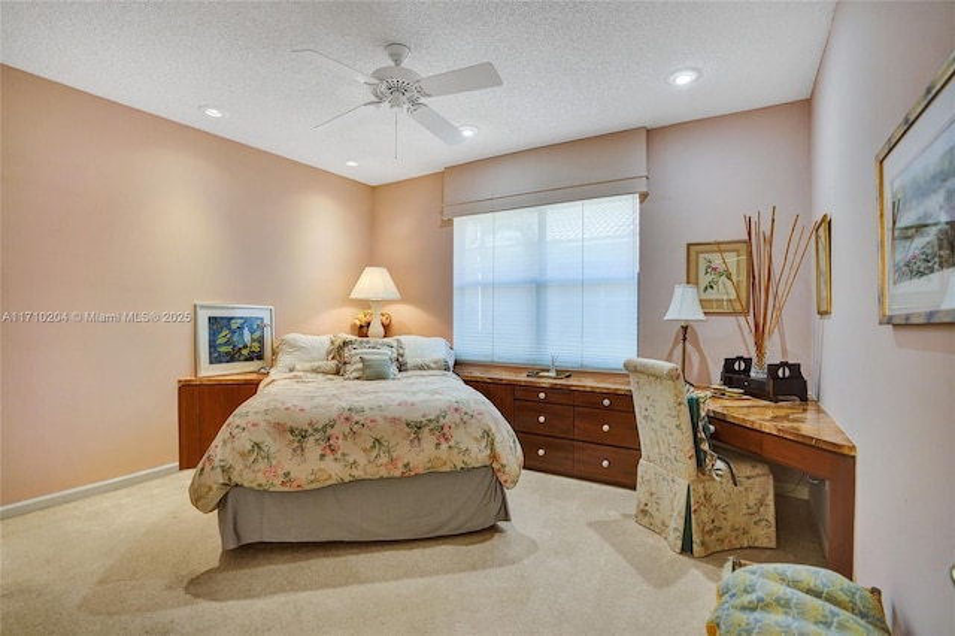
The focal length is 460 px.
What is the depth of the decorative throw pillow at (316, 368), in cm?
371.3
